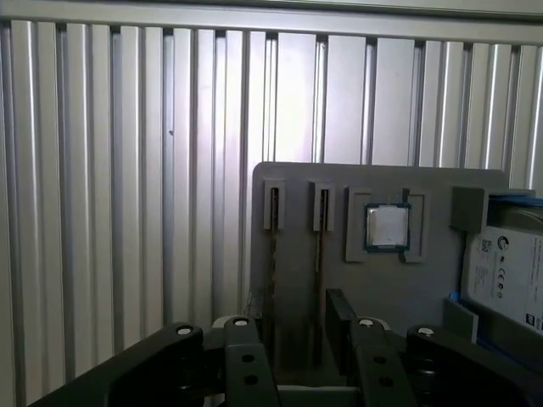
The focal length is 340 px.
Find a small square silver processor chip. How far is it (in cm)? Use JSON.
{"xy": [387, 220], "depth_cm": 25.5}
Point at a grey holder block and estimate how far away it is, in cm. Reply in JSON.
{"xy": [359, 195], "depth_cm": 25.7}
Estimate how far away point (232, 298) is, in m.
0.27
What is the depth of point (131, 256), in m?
0.27
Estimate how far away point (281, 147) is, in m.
0.27
